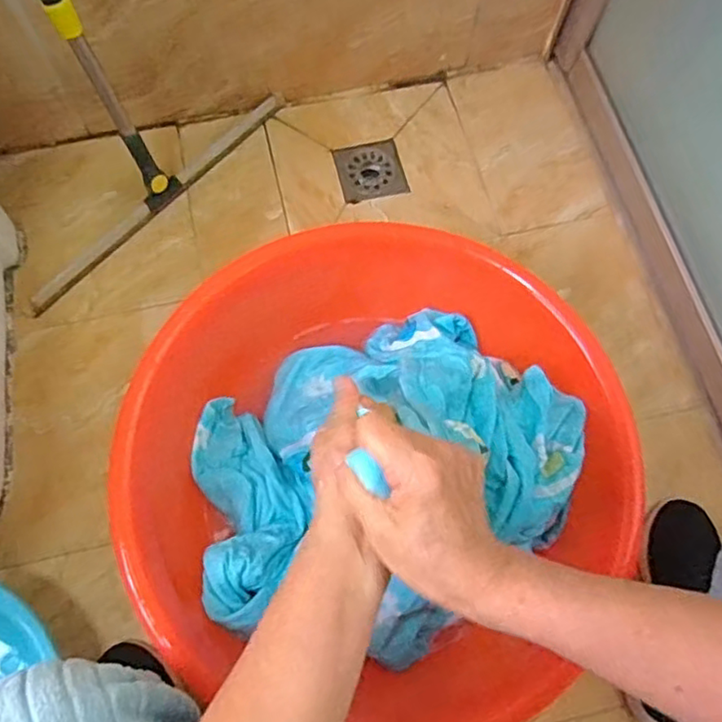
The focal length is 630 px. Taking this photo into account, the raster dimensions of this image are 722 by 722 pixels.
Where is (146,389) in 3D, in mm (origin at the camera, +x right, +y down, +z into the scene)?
(-227, 30, 669)

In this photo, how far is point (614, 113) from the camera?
0.912 m

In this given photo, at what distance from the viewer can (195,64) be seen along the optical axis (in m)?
0.897

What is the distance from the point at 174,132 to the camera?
96.9 cm

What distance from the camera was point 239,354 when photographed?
782 mm

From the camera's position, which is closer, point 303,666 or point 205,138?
point 303,666

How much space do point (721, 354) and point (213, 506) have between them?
2.147ft

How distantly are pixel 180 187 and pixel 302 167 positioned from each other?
0.186 metres

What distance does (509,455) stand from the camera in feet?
1.998

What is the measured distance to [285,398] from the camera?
808 mm

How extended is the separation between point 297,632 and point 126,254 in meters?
0.725

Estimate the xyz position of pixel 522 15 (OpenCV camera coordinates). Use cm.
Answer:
(24.6, -52.6, 95.5)

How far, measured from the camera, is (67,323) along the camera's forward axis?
86.0cm

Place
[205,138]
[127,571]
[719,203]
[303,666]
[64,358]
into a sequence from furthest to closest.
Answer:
[205,138], [64,358], [719,203], [127,571], [303,666]

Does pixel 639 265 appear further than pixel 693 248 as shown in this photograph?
Yes

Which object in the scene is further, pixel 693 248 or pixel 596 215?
pixel 596 215

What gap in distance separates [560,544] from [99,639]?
21.19 inches

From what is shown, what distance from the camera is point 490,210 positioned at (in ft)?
3.042

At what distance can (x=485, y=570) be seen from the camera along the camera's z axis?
33.3cm

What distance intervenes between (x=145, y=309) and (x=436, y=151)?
50.0 centimetres

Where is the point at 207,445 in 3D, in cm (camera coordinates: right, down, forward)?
(-18.6, 10.2, 76.8)

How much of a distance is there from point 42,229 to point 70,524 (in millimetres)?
425

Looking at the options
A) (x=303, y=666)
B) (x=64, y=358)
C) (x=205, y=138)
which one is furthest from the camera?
(x=205, y=138)
